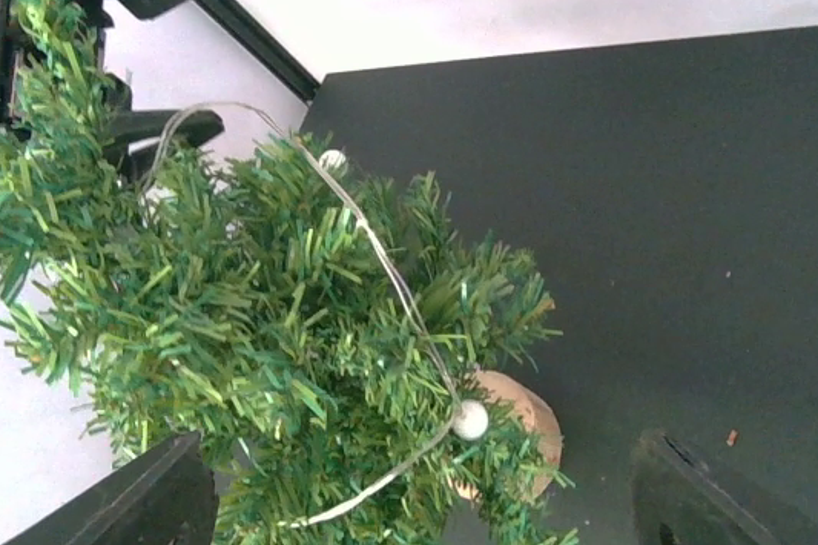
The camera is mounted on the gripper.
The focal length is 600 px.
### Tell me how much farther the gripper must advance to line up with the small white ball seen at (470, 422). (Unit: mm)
117 mm

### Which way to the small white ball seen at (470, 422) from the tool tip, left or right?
Right

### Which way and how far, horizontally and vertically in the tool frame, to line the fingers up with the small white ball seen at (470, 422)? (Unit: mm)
21 mm to the right, 96 mm down

